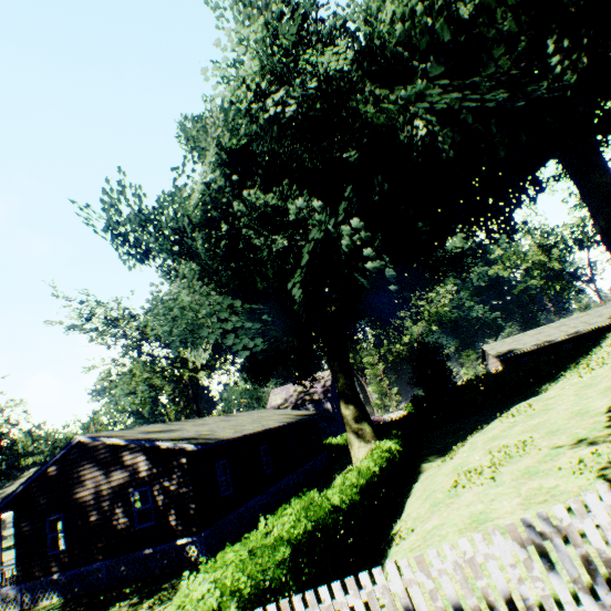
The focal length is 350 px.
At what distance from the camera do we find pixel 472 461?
10.8m

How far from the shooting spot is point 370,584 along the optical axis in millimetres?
4367

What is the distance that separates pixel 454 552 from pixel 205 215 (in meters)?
16.6

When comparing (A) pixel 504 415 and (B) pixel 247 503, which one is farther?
(B) pixel 247 503

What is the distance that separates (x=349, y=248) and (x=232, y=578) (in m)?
10.7

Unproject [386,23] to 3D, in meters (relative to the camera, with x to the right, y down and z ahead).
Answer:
(4.03, -13.79, 17.51)

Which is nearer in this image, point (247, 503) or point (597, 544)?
point (597, 544)

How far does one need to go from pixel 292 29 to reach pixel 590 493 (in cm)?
1660

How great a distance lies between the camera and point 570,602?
3.69 m

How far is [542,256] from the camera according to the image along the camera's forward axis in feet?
176

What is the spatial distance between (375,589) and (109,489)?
54.9 ft

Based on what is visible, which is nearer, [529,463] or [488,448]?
[529,463]

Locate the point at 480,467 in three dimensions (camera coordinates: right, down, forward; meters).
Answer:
(4.89, 4.53, 9.51)

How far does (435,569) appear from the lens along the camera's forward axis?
4.18 meters

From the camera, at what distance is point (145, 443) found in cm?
1613

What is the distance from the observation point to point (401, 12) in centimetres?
1273

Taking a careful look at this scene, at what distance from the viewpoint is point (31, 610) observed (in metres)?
16.3

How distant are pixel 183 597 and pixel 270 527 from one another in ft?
10.6

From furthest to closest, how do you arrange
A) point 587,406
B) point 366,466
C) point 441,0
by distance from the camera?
point 441,0 > point 366,466 > point 587,406

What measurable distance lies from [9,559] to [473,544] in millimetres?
55564

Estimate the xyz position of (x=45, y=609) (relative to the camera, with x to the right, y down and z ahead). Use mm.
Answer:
(-11202, 13187, 15666)

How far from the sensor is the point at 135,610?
1183 cm

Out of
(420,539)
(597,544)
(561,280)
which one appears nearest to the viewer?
(597,544)
